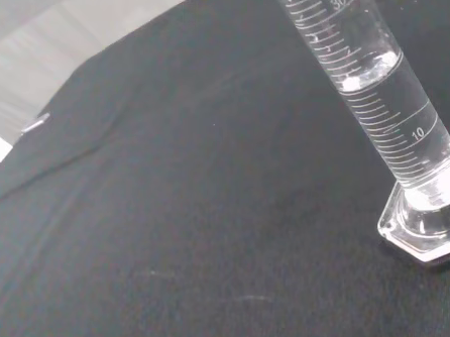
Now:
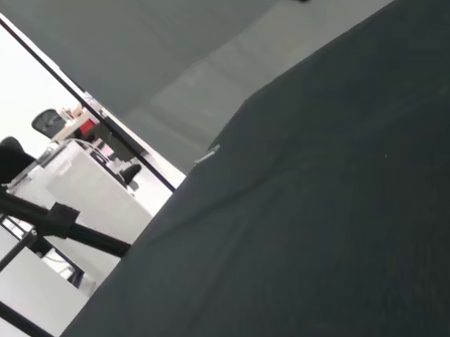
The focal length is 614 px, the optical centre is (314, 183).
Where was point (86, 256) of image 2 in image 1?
out of view
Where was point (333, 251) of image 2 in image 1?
[164, 210]
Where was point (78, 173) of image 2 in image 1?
out of view
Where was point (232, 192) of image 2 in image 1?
[64, 161]
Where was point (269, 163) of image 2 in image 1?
[102, 133]
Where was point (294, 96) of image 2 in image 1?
[127, 66]
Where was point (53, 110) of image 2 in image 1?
out of view
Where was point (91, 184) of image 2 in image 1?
out of view
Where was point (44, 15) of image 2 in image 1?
out of view
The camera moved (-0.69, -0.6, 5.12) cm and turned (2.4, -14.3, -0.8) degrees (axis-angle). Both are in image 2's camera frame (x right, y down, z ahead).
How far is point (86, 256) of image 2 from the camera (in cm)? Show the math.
Same point in image 1: out of view, so can't triangulate
Depth ≈ 268.7 cm
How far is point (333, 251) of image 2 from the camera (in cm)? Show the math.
Same point in image 1: (164, 210)
Lens distortion: small
Corrected for the turn = (164, 210) rotated by (-2.4, 14.3, 0.8) degrees = (319, 234)
Shift in y = 234 − 251 = -17 px
Pixels from centre = 234 − 183 = 51 px
Depth = (focal length × move down − pixels from centre × move ahead) / shift = (614 × (-0.6) − 51 × 5.12) / (-17) = (-368.4 − 261.12) / (-17) = -629.52 / (-17) = 37.0 cm
